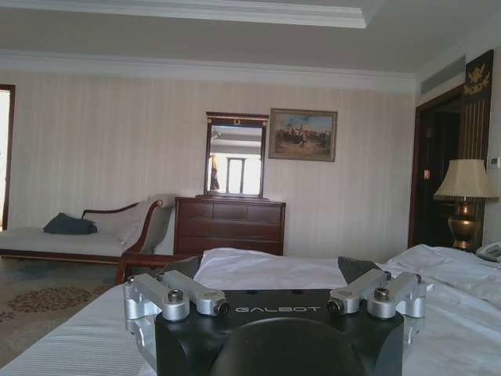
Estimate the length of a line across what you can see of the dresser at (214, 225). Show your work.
True size ~ 111.0 cm
Edges: (175, 225), (283, 225)
Apparent size = 283 - 175 = 108 px
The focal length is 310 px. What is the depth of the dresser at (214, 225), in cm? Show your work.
Depth = focal length * true size / apparent size = 310 * 111.0 / 108 = 318.6 cm
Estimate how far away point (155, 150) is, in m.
3.632
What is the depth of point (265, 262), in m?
1.522
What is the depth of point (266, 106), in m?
3.647
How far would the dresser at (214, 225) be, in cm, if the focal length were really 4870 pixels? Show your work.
Depth = focal length * true size / apparent size = 4870 * 111.0 / 108 = 5005.3 cm
